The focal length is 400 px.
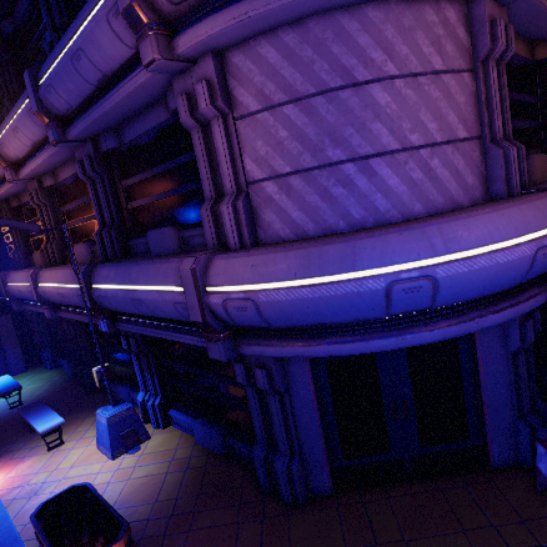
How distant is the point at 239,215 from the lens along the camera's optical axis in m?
6.37

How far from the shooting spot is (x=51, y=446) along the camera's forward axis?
11.0m

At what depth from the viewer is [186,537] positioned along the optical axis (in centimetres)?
697

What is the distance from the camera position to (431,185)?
233 inches

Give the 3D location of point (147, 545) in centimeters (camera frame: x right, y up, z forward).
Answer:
(-218, -469, 697)

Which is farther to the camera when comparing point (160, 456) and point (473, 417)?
point (160, 456)

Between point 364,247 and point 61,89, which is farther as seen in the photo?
point 61,89

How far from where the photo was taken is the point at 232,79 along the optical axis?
19.8ft

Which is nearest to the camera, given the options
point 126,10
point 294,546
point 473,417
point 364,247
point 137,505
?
point 364,247

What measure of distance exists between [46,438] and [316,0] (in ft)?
41.6

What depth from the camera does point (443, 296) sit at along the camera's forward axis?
17.1 feet

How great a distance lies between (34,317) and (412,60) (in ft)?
59.3

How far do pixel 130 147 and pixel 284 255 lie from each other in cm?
573

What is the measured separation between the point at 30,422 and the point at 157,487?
199 inches

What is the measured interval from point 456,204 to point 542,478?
4.61 meters

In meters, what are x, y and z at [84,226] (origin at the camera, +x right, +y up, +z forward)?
(-5.94, 1.48, 12.46)

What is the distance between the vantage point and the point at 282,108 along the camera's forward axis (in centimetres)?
582

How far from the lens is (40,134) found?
1027 cm

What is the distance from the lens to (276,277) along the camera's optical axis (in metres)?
5.43

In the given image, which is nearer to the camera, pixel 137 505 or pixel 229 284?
pixel 229 284

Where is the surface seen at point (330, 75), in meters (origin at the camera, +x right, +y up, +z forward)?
(0.79, 2.76, 5.52)

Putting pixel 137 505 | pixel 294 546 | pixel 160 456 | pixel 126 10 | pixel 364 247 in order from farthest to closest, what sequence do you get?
pixel 160 456 → pixel 137 505 → pixel 294 546 → pixel 126 10 → pixel 364 247

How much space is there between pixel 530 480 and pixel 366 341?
4.10m
